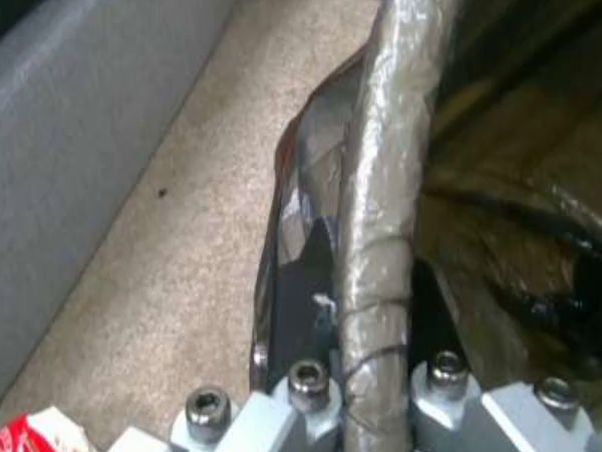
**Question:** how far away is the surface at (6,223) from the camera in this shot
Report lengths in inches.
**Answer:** 15.6

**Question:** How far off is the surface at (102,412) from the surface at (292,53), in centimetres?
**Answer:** 43.6

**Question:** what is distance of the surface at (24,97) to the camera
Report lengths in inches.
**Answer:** 15.2

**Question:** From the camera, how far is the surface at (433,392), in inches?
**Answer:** 3.9

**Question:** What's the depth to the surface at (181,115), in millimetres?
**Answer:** 636

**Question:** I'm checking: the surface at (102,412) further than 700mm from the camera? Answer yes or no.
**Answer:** no

